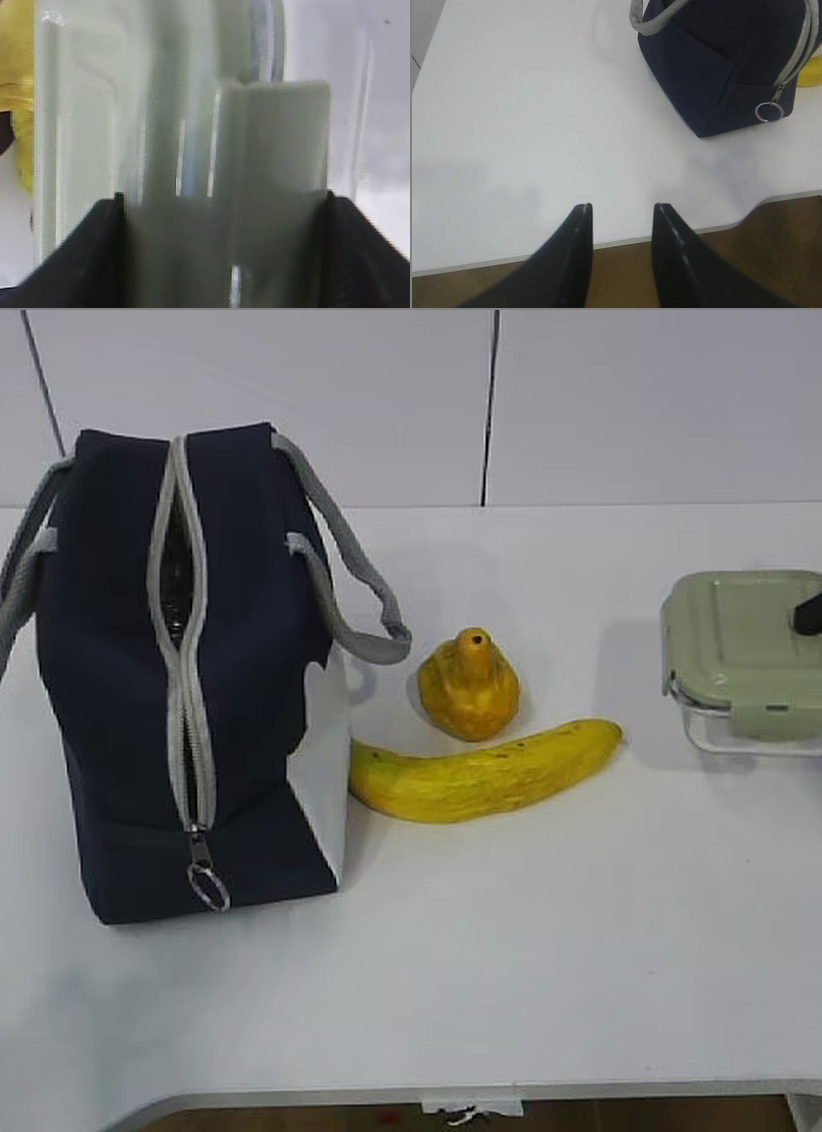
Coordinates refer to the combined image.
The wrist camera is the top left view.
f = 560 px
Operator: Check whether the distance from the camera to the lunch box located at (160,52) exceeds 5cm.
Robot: yes
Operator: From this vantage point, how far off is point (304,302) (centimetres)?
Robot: Roughly 11.6cm from the viewpoint.
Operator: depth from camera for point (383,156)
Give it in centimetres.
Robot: Estimated at 19.5cm.
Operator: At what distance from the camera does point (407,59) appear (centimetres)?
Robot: The depth is 17.8cm.
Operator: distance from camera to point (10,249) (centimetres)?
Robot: I'd say 39.2cm.
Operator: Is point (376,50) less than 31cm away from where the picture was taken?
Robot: yes
